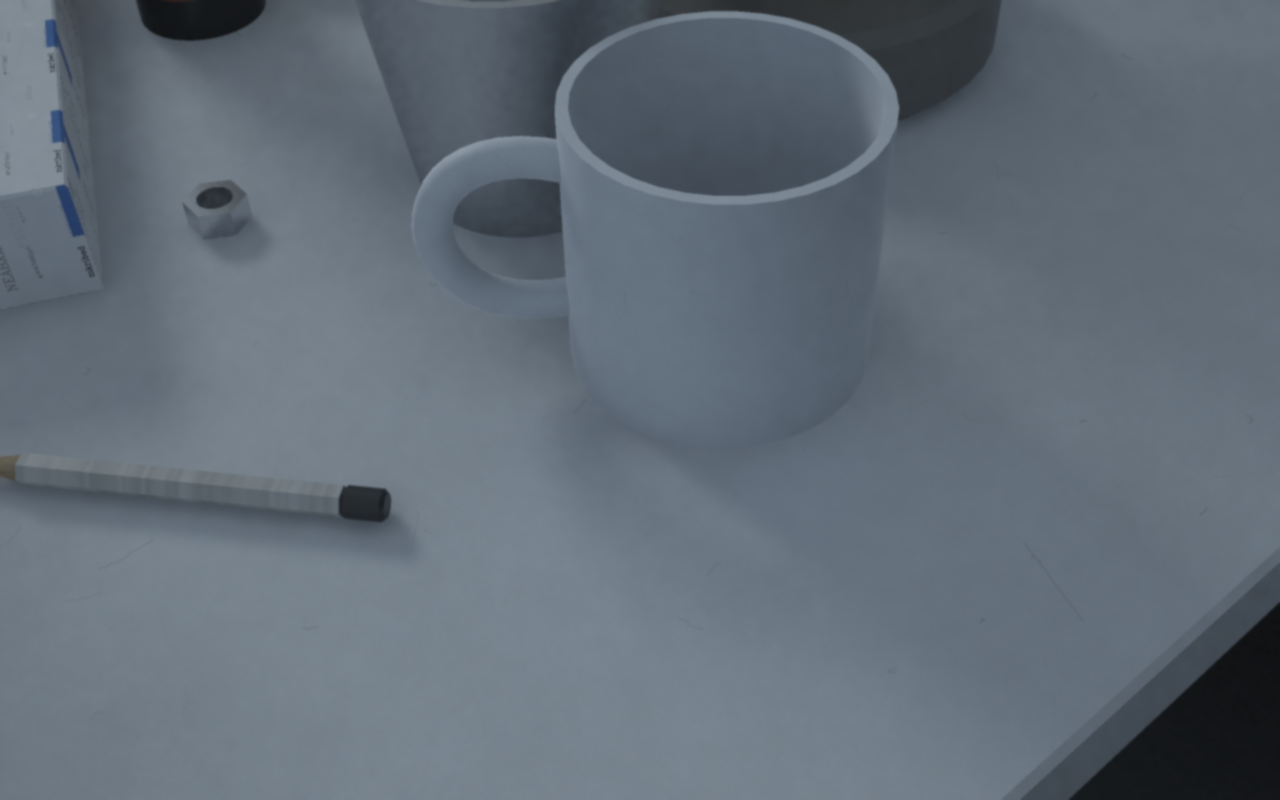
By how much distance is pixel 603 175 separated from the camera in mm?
328

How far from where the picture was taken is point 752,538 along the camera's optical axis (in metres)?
0.35

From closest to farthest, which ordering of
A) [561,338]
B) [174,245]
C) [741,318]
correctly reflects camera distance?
[741,318]
[561,338]
[174,245]

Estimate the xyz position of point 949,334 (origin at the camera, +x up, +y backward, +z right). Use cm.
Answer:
(1.7, -40.0, 8.3)

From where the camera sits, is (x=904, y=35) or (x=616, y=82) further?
(x=904, y=35)

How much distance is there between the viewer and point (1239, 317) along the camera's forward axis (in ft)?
1.32

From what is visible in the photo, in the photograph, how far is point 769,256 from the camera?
33.0cm

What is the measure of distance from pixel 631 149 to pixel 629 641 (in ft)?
0.44

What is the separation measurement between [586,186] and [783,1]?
0.498ft

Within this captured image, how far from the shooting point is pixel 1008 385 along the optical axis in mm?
386

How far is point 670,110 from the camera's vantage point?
1.278ft

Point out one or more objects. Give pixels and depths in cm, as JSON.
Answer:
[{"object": "mug", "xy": [697, 270], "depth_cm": 33.3}]

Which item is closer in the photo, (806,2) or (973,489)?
(973,489)

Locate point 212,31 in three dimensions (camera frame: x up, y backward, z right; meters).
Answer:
(0.125, -0.511, -0.145)

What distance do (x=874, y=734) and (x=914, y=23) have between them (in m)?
0.23

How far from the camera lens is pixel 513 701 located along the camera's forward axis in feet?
1.05

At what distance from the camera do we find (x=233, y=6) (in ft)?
1.67

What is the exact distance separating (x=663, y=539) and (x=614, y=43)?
4.76 inches
